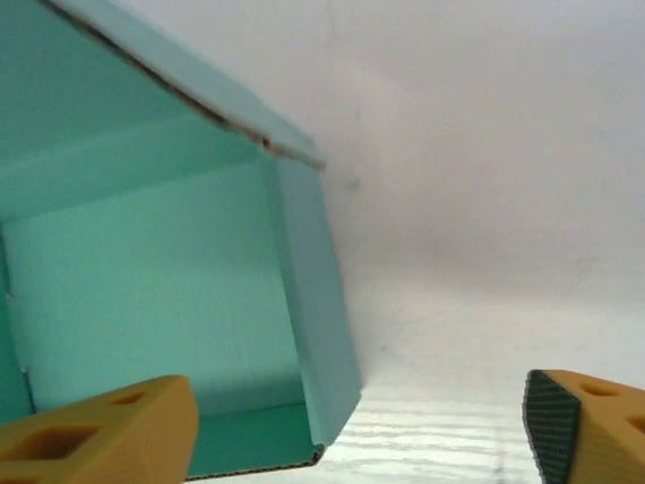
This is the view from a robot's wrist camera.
[request] The paper box at [147, 286] — how far ahead of the fingertips along the approach axis, in metres?
[reply] Approx. 0.088 m.
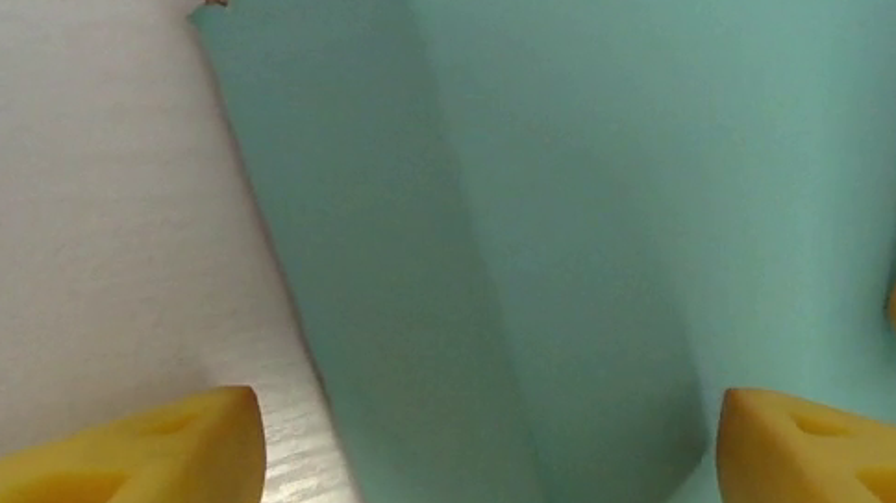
[request] The smooth teal paper box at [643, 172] — how far ahead of the fingertips along the approach axis, in metres?
[reply] Approx. 0.009 m.
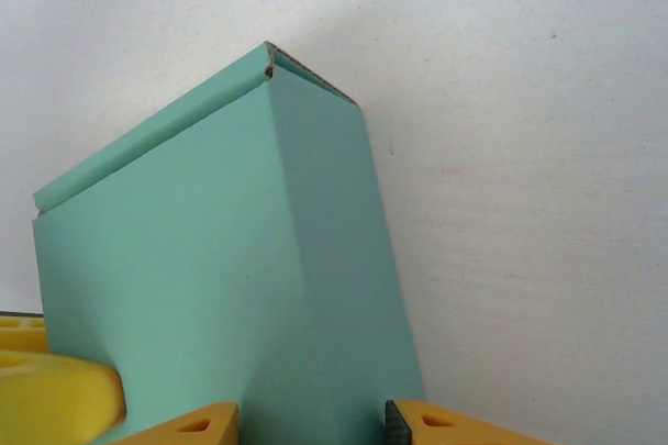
[request] The box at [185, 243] — how far ahead of the fingertips along the approach axis, in metres?
[reply] Approx. 0.019 m.
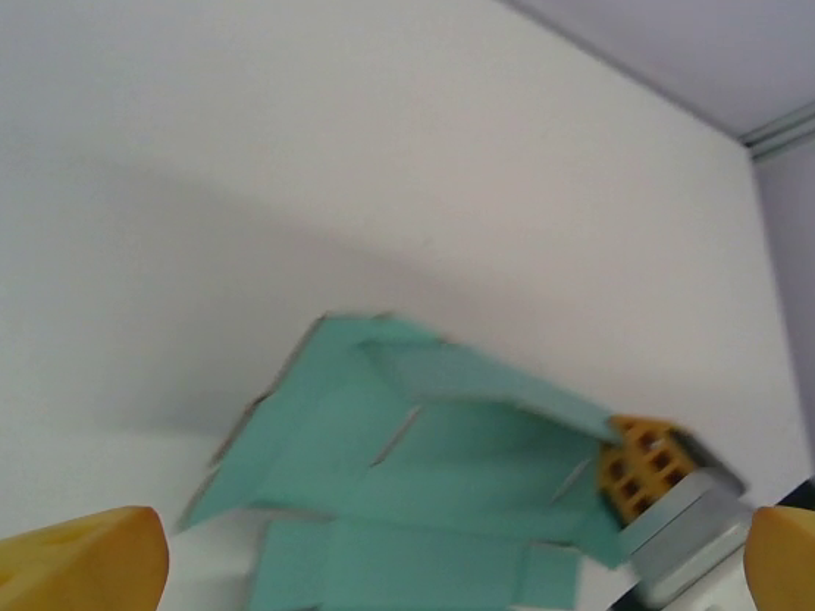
[request] The sheet at [429, 482] — how far ahead of the fingertips along the approach axis, in metres?
[reply] Approx. 0.148 m.
